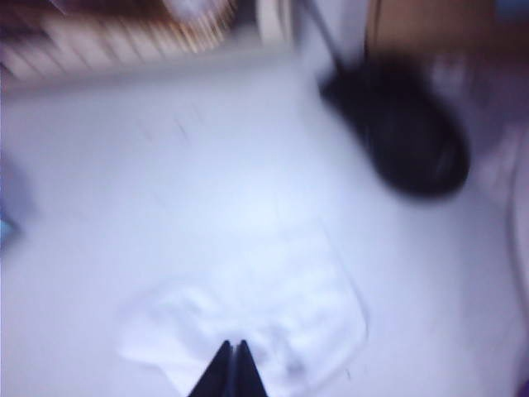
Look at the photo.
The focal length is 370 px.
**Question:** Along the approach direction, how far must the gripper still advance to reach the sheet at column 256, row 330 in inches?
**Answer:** 4.1 in

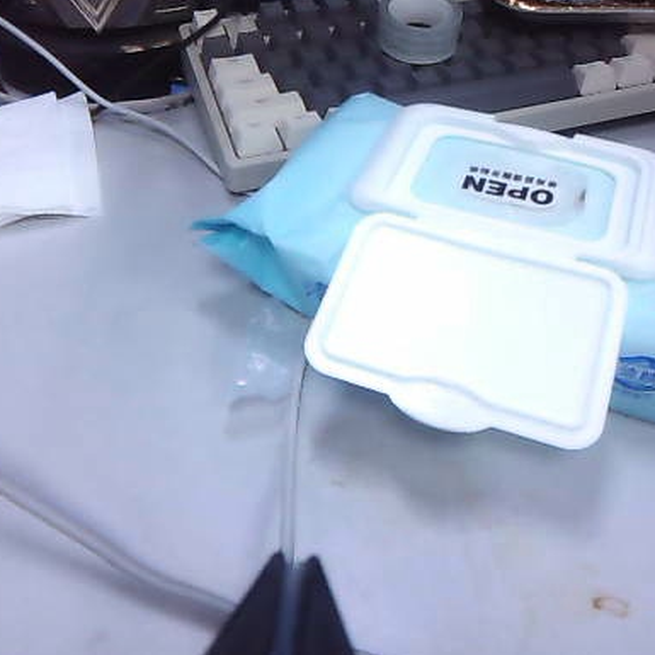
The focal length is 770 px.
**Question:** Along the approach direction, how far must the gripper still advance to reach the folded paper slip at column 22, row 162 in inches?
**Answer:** 10.3 in

